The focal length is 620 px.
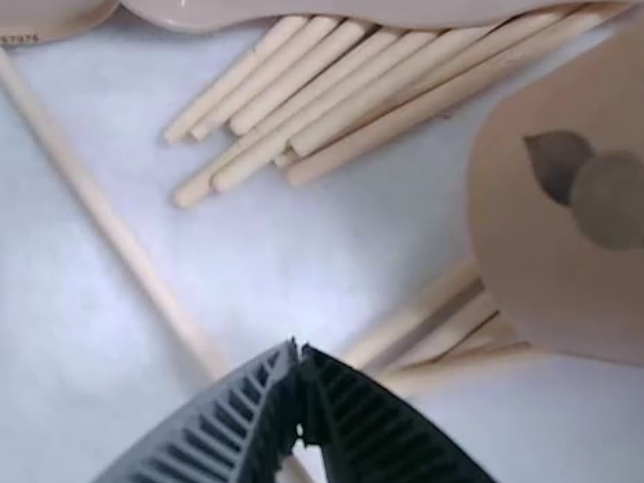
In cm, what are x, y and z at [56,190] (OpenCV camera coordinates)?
(-6.8, -1.3, 16.1)

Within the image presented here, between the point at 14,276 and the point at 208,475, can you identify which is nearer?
the point at 208,475

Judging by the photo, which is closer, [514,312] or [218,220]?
[514,312]

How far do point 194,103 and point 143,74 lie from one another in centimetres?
1.9

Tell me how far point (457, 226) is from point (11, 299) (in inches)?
4.34

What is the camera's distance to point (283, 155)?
0.499ft

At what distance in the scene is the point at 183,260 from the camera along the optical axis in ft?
0.501

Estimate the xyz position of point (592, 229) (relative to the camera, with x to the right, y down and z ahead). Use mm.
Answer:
(37, -2, 85)

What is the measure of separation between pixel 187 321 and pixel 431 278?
2.30 inches

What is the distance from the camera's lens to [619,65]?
0.276 ft

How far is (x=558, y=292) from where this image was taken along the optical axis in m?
0.094

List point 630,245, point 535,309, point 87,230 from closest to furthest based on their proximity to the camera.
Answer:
point 630,245 < point 535,309 < point 87,230

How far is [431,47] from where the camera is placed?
150 millimetres

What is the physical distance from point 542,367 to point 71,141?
12.7 centimetres

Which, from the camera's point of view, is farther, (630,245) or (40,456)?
(40,456)

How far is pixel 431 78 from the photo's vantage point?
0.150 metres

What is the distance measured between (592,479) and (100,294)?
0.119 meters

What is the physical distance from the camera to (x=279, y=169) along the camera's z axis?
15.4 centimetres

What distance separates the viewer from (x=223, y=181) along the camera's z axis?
0.151 metres

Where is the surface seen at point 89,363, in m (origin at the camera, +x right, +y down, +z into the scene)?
(-0.055, 0.029, 0.151)

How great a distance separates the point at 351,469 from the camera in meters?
0.094

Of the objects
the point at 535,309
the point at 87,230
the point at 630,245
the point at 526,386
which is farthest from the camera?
the point at 87,230

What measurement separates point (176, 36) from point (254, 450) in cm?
11.3
